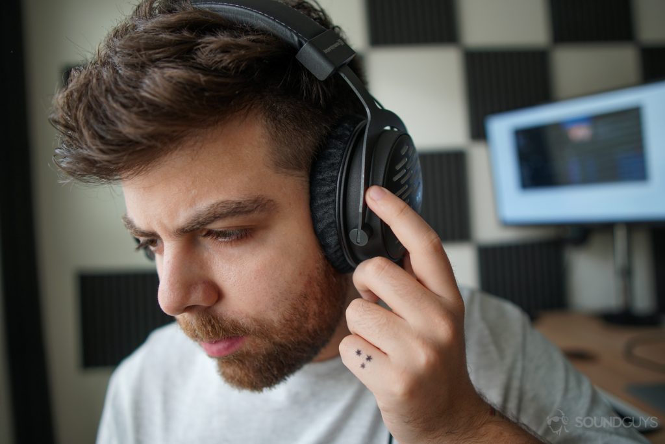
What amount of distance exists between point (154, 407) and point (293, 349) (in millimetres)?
400

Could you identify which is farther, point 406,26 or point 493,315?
point 406,26

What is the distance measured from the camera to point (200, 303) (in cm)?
58

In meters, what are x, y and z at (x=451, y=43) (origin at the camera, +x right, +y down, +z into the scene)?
(0.51, -0.77, 1.66)

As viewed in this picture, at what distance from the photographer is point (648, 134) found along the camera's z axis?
48.9 inches

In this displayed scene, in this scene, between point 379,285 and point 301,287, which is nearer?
point 379,285

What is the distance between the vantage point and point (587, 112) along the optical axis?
1356mm

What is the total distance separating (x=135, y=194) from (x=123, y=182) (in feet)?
0.10

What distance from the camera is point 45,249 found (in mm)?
1532

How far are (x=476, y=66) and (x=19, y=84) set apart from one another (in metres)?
1.82

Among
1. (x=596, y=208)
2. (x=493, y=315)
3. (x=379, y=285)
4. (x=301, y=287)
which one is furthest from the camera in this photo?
(x=596, y=208)

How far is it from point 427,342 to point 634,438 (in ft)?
1.61

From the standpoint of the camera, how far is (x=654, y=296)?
175 centimetres

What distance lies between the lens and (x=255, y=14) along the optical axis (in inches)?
21.6

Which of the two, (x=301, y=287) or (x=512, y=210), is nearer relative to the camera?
(x=301, y=287)

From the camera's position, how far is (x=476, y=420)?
1.70 feet

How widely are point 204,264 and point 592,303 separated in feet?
5.87

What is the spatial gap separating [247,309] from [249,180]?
197mm

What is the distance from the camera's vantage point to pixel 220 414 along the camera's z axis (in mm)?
755

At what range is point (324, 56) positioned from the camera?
1.75 feet

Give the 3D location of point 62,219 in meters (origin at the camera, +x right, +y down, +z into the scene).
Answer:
(-1.08, -0.01, 1.54)

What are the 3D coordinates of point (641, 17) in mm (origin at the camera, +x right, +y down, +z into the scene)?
(1387, -919, 1732)

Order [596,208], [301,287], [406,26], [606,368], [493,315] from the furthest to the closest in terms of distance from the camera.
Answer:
[406,26], [596,208], [606,368], [493,315], [301,287]
